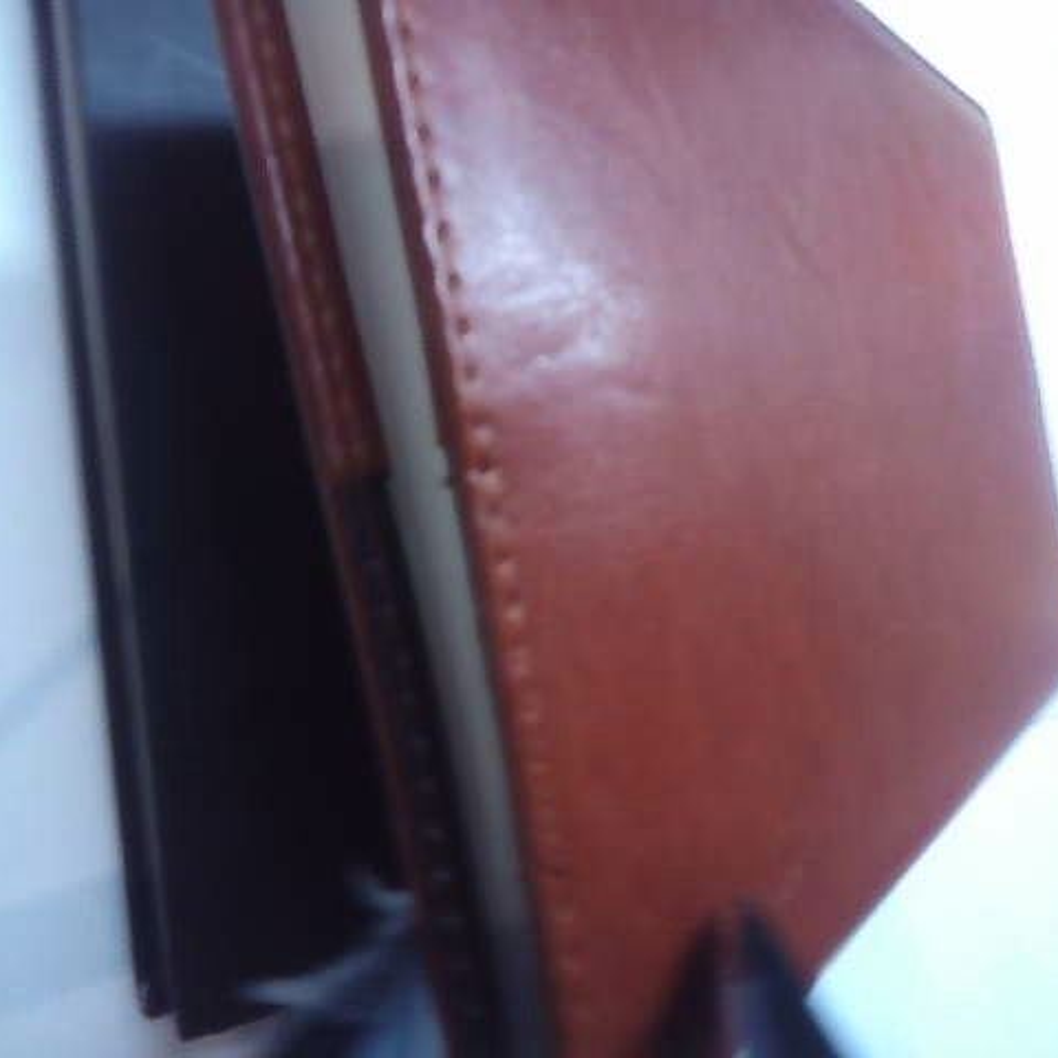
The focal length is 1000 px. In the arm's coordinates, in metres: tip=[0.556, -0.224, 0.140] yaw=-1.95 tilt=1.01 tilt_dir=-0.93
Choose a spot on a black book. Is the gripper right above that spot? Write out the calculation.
Black book: at (197, 618)
Spot straight below the gripper: (582, 932)
Error right in the image ~ -0.020 m
Error up in the image ~ 0.038 m
Image right, in the arm's axes = (cos(yaw), sin(yaw)) = (cos(-1.95), sin(-1.95)) = (-0.370, -0.929)
Image up, in the arm's axes = (-sin(yaw), cos(yaw)) = (0.929, -0.370)
Move = error right * image right + error up * image up = -0.020 * (-0.370, -0.929) + 0.038 * (0.929, -0.370) = (0.043, 0.005) m
New position = tip + move = (0.556, -0.224) + (0.043, 0.005) = (0.599, -0.219) m
Distance to move = sqrt(0.043**2 + 0.005**2) = 0.043 m
Lined up (within 0.02 m)? 0.043 >= 0.02, so no
